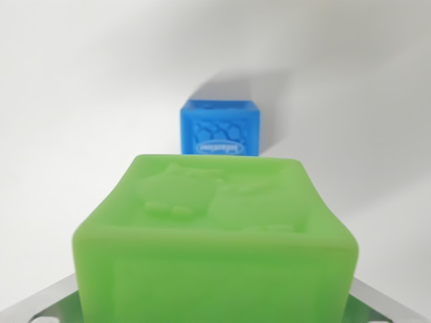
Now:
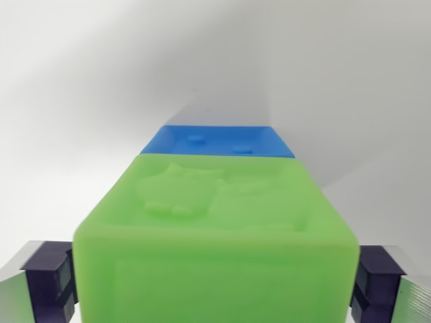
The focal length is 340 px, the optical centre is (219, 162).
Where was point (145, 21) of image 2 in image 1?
[178, 39]
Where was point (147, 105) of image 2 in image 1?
[178, 88]
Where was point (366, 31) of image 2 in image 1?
[304, 45]
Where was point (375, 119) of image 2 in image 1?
[312, 96]
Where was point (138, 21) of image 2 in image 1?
[175, 39]
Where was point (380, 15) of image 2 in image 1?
[312, 36]
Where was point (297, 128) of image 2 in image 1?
[267, 102]
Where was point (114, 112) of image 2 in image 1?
[159, 91]
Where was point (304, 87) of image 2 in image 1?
[270, 77]
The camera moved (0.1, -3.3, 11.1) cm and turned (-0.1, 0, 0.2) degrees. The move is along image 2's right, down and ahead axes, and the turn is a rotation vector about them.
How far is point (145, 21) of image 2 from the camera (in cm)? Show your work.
Match in image 1: (178, 39)
Lens distortion: small
Corrected for the turn = (178, 39) rotated by (0.1, 0, -0.2) degrees = (178, 38)
Parallax in x = 178 - 145 = 33 px
Pixels from centre = 178 - 219 = -41 px
Depth = (focal length × move right - pixels from centre × move ahead) / parallax = (340 × 0.1 - (-41) × 11.1) / 33 = (34 - (-455.1)) / 33 = 489.1 / 33 = 14.8 cm
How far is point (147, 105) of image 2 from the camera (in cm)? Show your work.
Match in image 1: (178, 88)
Lens distortion: small
Corrected for the turn = (178, 88) rotated by (0.1, 0, -0.2) degrees = (178, 88)
Parallax in x = 178 - 147 = 31 px
Pixels from centre = 178 - 219 = -41 px
Depth = (focal length × move right - pixels from centre × move ahead) / parallax = (340 × 0.1 - (-41) × 11.1) / 31 = (34 - (-455.1)) / 31 = 489.1 / 31 = 15.8 cm
